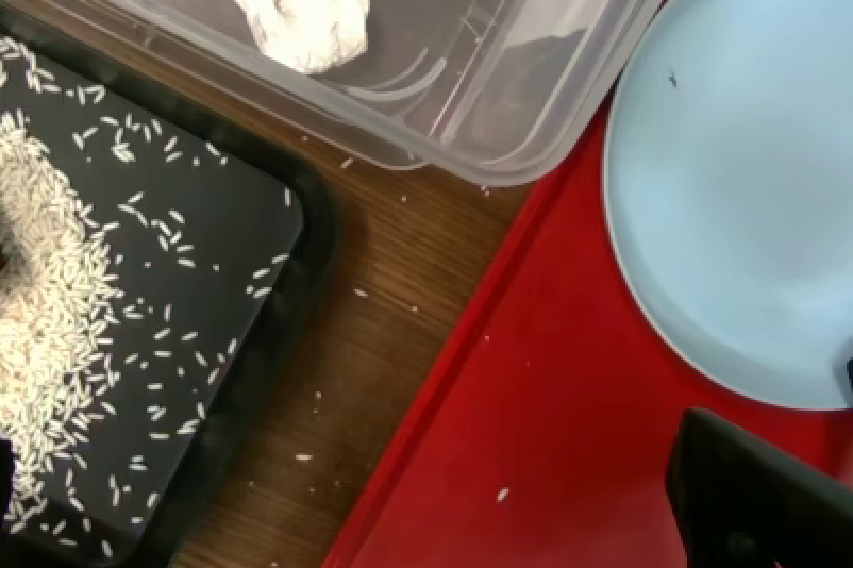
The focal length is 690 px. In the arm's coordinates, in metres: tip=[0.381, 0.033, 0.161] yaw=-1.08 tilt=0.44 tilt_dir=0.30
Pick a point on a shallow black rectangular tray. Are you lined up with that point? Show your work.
Shallow black rectangular tray: at (275, 211)
Spot straight below the gripper: (297, 281)
Error right in the picture ≈ -0.008 m
Error up in the picture ≈ 0.026 m
Picture right, in the arm's axes = (cos(yaw), sin(yaw)) = (cos(-1.08), sin(-1.08)) = (0.471, -0.882)
Picture up, in the arm's axes = (-sin(yaw), cos(yaw)) = (0.882, 0.471)
Move = error right · picture right + error up · picture up = -0.008 · (0.471, -0.882) + 0.026 · (0.882, 0.471) = (0.019, 0.019) m
New position = tip + move = (0.381, 0.033) + (0.019, 0.019) = (0.400, 0.052) m
Length of the move = √(0.019² + 0.019²) = 0.027 m
Lined up (within 0.02 m)? 0.027 ≥ 0.02, so no
